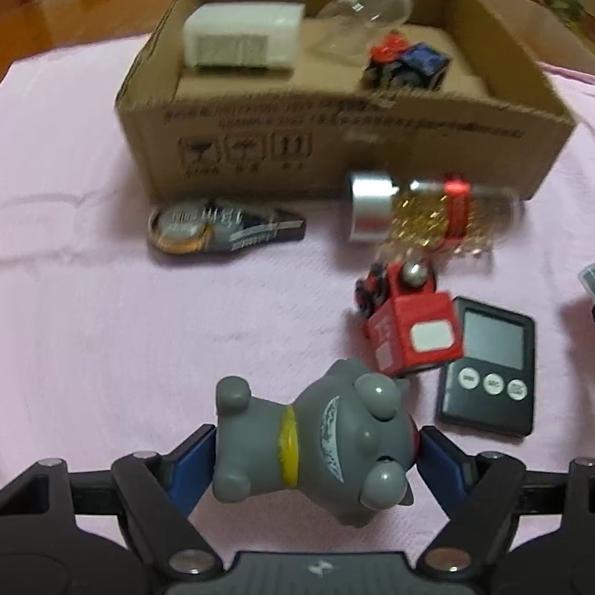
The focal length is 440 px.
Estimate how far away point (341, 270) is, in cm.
22.9
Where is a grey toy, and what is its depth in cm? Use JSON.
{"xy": [342, 444], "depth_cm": 12.1}
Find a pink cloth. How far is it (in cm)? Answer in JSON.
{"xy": [38, 334], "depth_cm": 19.9}
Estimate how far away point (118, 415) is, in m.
0.187
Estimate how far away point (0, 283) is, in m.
0.209
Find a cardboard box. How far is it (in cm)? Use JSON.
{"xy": [268, 134], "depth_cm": 19.9}
